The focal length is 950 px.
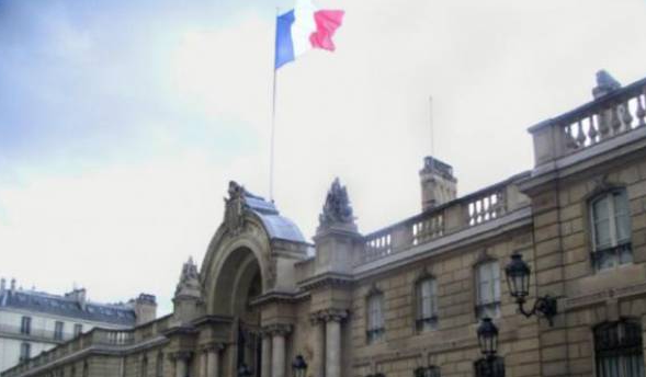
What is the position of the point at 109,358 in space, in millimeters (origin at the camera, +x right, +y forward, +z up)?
(-12801, 56964, -10208)

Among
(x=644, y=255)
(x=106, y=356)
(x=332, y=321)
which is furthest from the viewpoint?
(x=106, y=356)

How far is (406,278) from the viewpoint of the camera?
30370 millimetres

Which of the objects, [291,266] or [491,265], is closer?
[491,265]

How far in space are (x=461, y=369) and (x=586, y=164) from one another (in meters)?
7.98

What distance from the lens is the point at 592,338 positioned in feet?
70.7

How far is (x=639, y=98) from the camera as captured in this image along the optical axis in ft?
71.0

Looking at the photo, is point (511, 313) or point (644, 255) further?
point (511, 313)

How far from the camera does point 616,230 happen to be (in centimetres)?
2170

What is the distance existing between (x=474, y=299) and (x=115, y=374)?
114 feet

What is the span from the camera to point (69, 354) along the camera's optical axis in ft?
206

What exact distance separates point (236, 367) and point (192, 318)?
13.8ft

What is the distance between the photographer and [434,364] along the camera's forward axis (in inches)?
1118

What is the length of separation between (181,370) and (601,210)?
2748cm

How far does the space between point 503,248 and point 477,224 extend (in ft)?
4.74

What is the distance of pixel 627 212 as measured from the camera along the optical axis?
21.4 m

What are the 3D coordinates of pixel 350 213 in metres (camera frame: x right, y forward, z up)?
(0.98, 34.09, -0.88)

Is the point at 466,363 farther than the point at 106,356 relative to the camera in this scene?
No

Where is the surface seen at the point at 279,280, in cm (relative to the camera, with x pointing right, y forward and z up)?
(-169, 3675, -354)

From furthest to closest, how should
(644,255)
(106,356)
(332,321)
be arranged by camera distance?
(106,356)
(332,321)
(644,255)

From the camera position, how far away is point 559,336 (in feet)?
73.1

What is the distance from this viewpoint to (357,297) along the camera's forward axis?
32.8 metres

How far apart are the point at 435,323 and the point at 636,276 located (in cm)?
897
